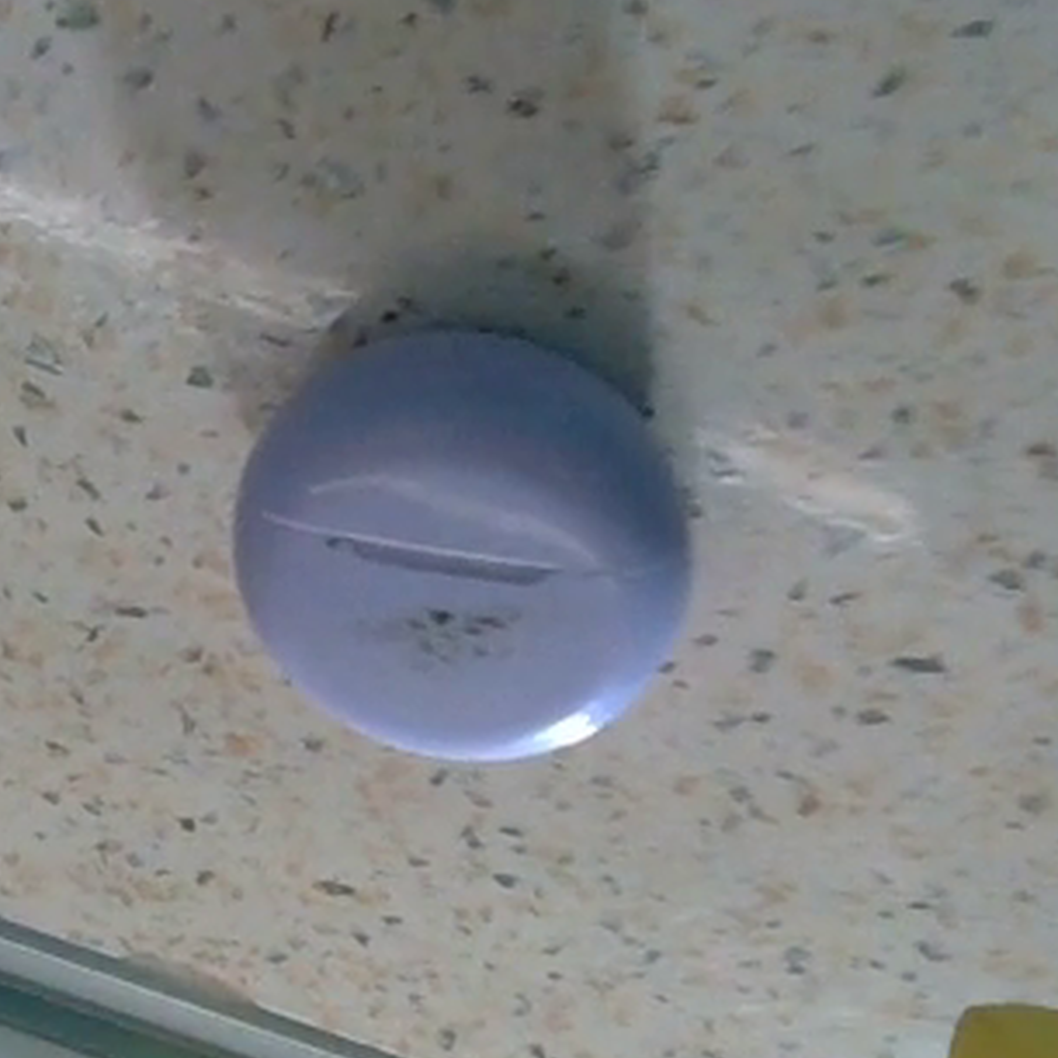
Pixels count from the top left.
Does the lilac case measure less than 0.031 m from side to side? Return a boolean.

false

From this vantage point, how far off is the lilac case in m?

0.135 m

